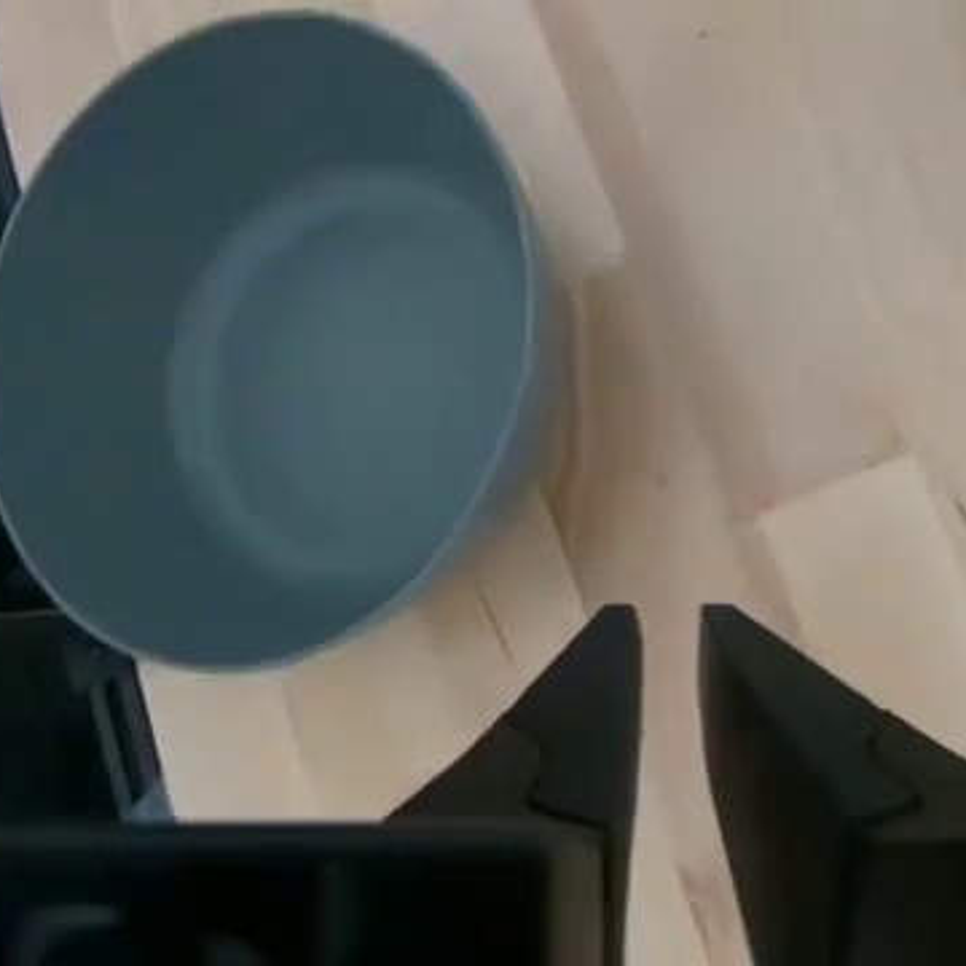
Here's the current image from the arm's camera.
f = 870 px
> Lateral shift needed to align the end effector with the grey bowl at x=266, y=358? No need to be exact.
Something like 11 cm left.
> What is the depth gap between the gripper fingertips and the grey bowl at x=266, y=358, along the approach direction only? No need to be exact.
About 17 cm along the axis.
